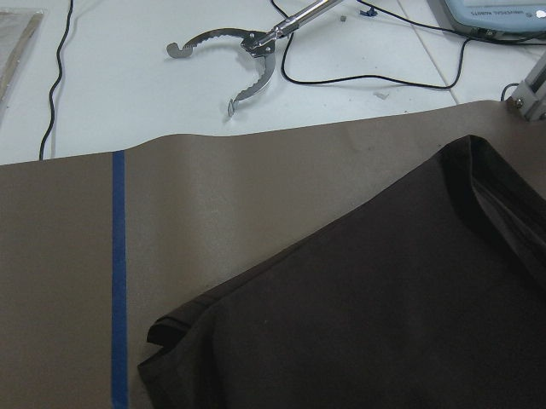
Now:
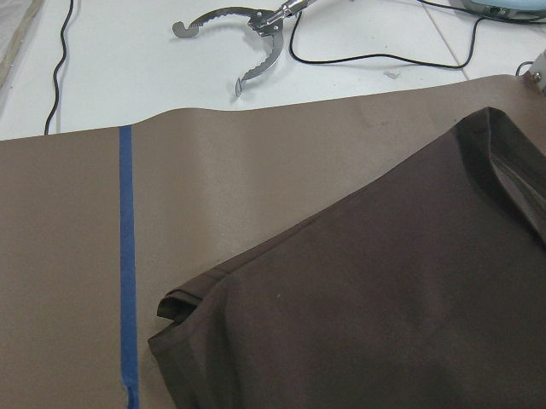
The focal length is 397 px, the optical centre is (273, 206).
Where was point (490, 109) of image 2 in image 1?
[471, 137]
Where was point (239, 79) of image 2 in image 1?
[231, 100]
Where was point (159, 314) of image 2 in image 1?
[148, 341]
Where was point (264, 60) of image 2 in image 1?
[256, 81]
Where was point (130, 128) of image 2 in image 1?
[123, 153]
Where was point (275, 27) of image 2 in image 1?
[268, 49]
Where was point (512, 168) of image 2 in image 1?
[494, 193]
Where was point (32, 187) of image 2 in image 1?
[27, 213]
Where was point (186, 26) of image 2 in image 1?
[180, 47]
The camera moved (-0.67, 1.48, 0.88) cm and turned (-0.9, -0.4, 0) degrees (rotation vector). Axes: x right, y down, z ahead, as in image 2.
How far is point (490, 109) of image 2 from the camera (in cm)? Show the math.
Same point in image 1: (471, 137)
Lens distortion: small
With the camera's turn undone = (471, 137) rotated by (0.9, 0.4, 0) degrees = (475, 130)
Parallax in y = 130 − 109 = 21 px
Pixels from centre = 130 − 206 = -76 px
Depth = (focal length × move down − pixels from centre × move ahead) / parallax = (397 × 1.48 − (-76) × 0.88) / 21 = (587.56 − (-66.88)) / 21 = 654.44 / 21 = 31.2 cm
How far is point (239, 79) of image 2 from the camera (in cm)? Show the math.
Same point in image 1: (231, 100)
Lens distortion: small
With the camera's turn undone = (231, 100) rotated by (0.9, 0.4, 0) degrees = (234, 93)
Parallax in y = 93 − 79 = 14 px
Pixels from centre = 93 − 206 = -113 px
Depth = (focal length × move down − pixels from centre × move ahead) / parallax = (397 × 1.48 − (-113) × 0.88) / 14 = (587.56 − (-99.44)) / 14 = 687 / 14 = 49.1 cm
